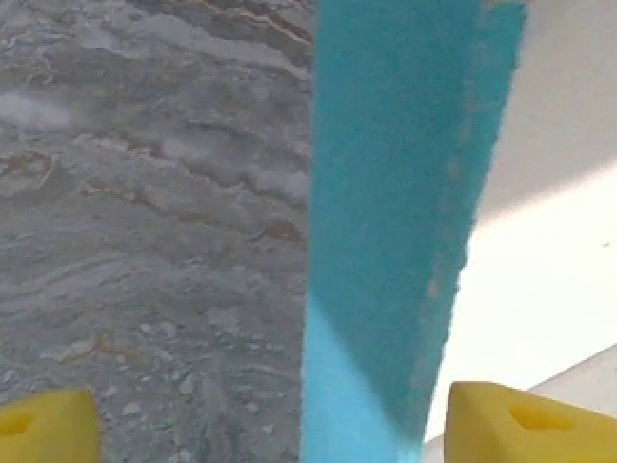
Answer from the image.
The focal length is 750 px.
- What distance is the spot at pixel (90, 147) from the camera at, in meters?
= 0.243
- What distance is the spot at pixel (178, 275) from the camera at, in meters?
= 0.222
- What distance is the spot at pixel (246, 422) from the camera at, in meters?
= 0.202
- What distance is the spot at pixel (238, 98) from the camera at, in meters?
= 0.259
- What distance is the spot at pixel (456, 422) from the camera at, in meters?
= 0.093
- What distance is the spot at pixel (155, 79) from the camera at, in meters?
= 0.260
